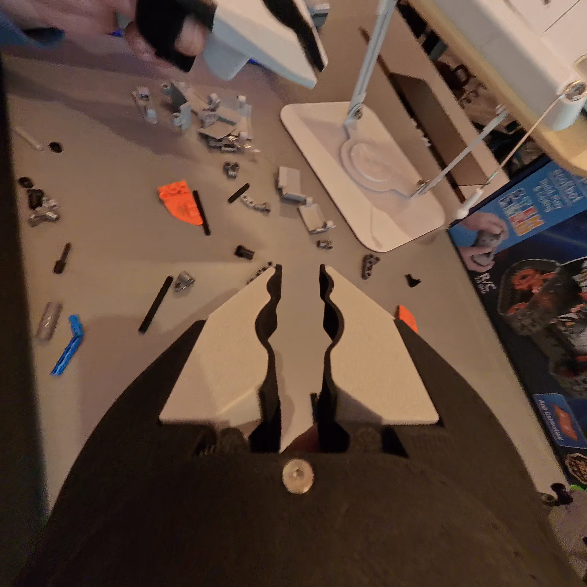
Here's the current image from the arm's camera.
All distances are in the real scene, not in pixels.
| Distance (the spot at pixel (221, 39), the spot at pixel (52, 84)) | 201 mm |
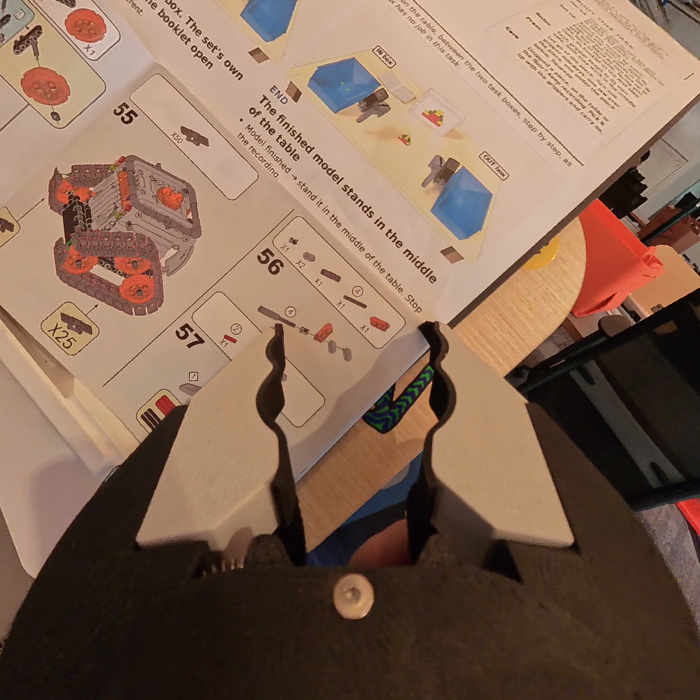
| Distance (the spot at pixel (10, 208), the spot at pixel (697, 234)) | 4176 mm |
